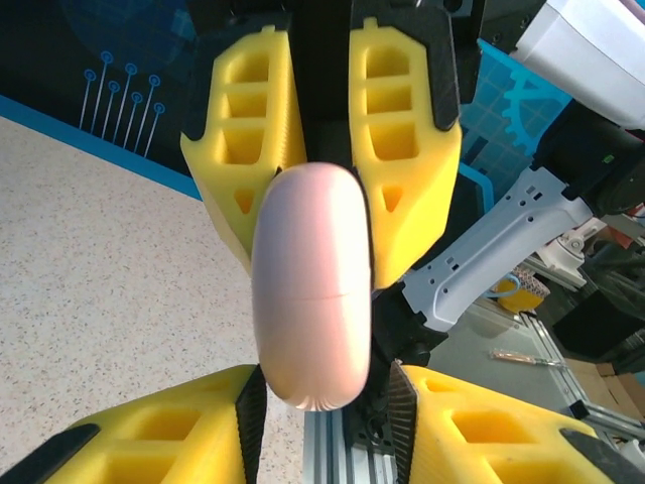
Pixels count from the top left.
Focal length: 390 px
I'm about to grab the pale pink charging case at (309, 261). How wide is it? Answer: 1.9 cm
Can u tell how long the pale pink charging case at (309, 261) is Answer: 4.3 cm
